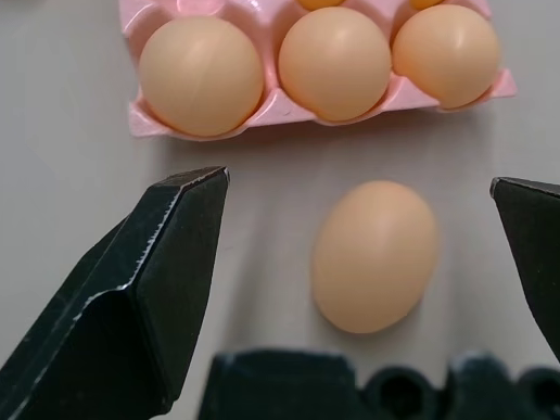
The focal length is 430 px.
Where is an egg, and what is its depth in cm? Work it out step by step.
Position in the image: (201, 67)
Edges: (139, 76), (263, 76)
Size in pixels = 263 - 139 = 124 px
Physical size ≈ 3.8 cm
Distance from the camera = focal length · physical size / size in pixels = 430 · 3.8 / 124 = 13.2 cm
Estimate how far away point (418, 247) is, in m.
0.127
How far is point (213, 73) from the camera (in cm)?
12.8
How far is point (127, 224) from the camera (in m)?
0.065
